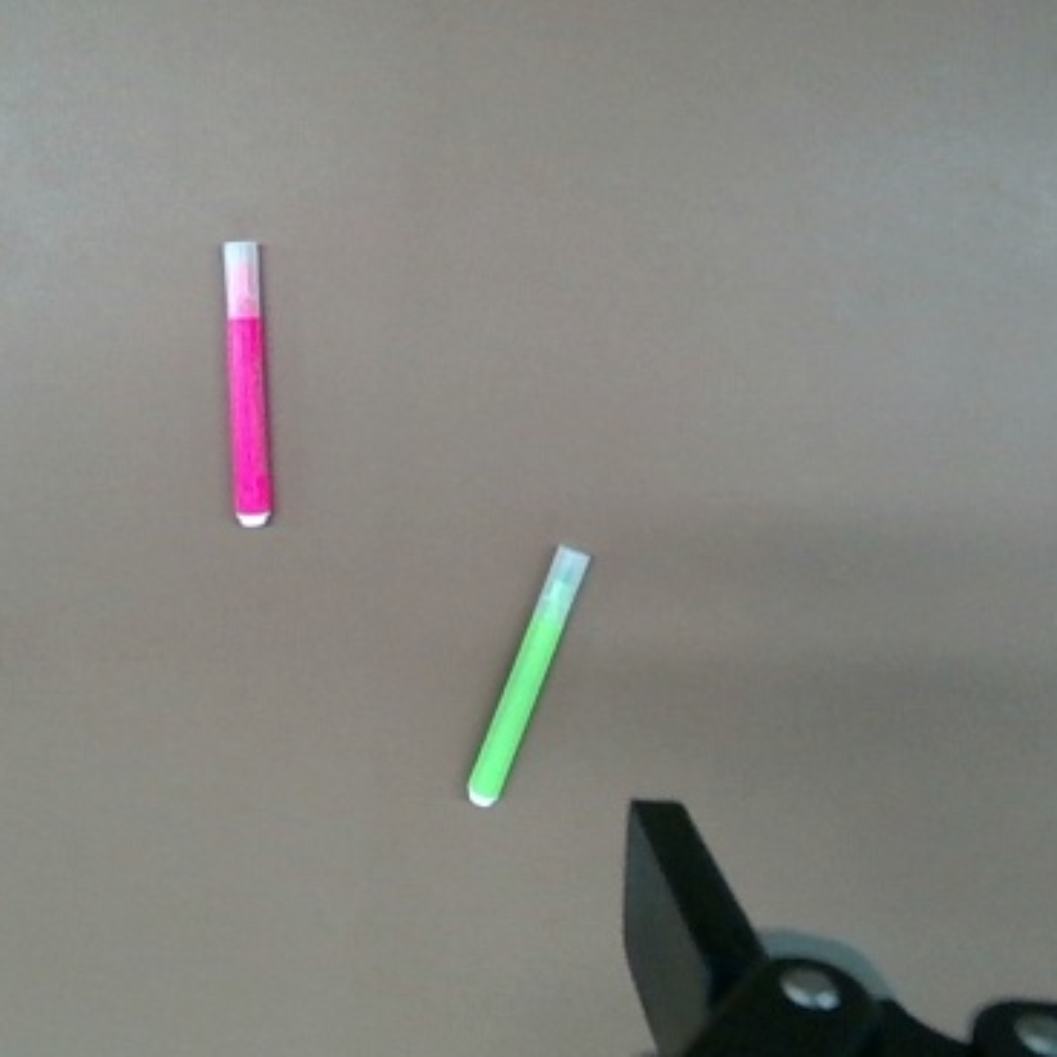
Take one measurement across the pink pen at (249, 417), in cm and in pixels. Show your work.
Physical size ≈ 13.1 cm
Opposite edges: (240, 242), (255, 524)
Apparent size = √((255 - 240)² + (524 - 242)²) = 282 px
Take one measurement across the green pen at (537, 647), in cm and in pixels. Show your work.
Physical size ≈ 13.3 cm
Opposite edges: (478, 805), (575, 549)
Apparent size = √((575 - 478)² + (805 - 549)²) = 274 px
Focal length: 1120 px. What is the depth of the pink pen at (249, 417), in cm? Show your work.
Distance from the camera = focal length · physical size / apparent size = 1120 · 13.1 / 282 = 52.0 cm
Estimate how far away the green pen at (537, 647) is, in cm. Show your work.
Distance from the camera = focal length · physical size / apparent size = 1120 · 13.3 / 274 = 54.4 cm
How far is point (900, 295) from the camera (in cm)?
51.2
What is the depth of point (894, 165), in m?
0.505
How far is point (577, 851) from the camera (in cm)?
54.5
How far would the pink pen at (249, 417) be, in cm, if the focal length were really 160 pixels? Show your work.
Distance from the camera = focal length · physical size / apparent size = 160 · 13.1 / 282 = 7.4 cm
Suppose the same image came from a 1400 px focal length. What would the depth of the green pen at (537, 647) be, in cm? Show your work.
Distance from the camera = focal length · physical size / apparent size = 1400 · 13.3 / 274 = 68.0 cm
